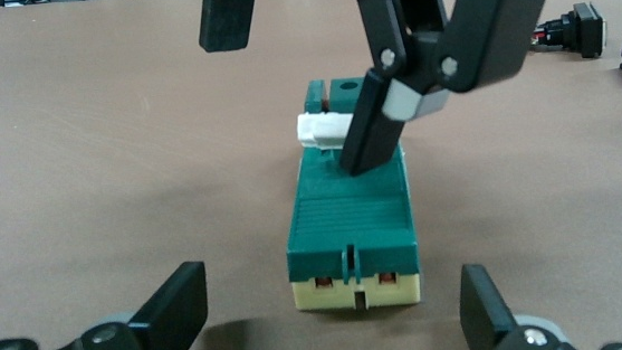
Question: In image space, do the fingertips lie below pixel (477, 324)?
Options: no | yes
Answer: no

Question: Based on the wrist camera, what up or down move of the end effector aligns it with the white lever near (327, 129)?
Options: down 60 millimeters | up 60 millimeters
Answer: up 60 millimeters

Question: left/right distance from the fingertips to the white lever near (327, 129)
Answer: left 2 millimeters

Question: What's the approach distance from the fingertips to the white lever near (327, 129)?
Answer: 6 millimeters

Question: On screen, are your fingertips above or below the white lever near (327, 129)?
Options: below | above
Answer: below

